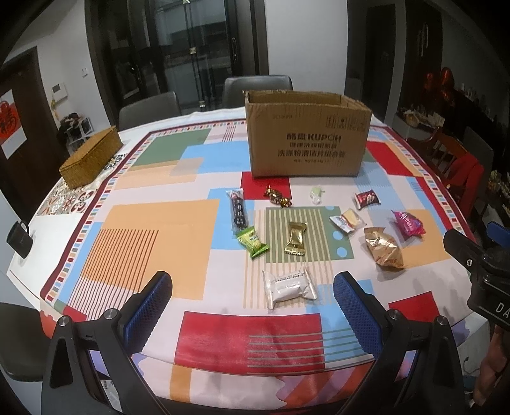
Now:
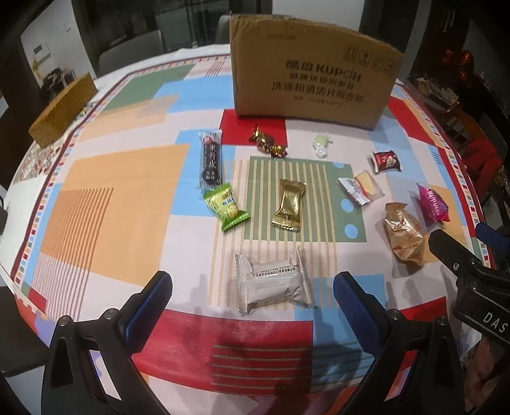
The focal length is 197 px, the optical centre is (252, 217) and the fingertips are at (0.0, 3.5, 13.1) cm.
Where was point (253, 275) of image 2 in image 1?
[275, 281]
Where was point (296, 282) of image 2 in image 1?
[304, 283]
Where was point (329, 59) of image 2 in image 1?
[316, 128]
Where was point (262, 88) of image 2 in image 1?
[271, 156]
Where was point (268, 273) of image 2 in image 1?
[285, 278]
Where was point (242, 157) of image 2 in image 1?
[260, 208]
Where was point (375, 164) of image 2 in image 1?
[357, 203]
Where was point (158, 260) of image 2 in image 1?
[203, 280]
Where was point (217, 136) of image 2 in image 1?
[240, 193]
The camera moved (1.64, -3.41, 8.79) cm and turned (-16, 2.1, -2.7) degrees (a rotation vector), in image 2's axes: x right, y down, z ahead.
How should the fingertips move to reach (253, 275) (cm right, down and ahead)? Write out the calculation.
Match in image 1: (275, 281)
Lens distortion: small
With the camera's turn undone = (275, 281) rotated by (16, -2.1, 2.7) degrees = (265, 225)
Shift in y = 225 - 275 = -50 px
Pixels from centre = 225 - 217 = 8 px
Depth = (focal length * move down - pixels from centre * move ahead) / shift = (197 * (-3.41) - 8 * 8.79) / (-50) = (-671.77 - 70.32) / (-50) = -742.09 / (-50) = 14.8 cm
Right of the camera ~ 0.0 cm
Down from the camera ~ 4.5 cm
From the fingertips = (right, down, depth) - fingertips = (0.0, 4.5, 14.8) - (0.0, 3.5, 13.1) = (0.0, 1.0, 1.7) cm
Between the fingers? maybe
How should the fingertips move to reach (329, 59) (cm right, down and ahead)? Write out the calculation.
Match in image 1: (316, 128)
Lens distortion: too large to triangulate
Estimated depth ~ 17.0 cm
Right of the camera ~ 9.5 cm
Down from the camera ~ -19.5 cm
From the fingertips = (right, down, depth) - fingertips = (9.5, -19.5, 17.0) - (0.0, 3.5, 13.1) = (9.5, -23.0, 3.9) cm
Between the fingers? no
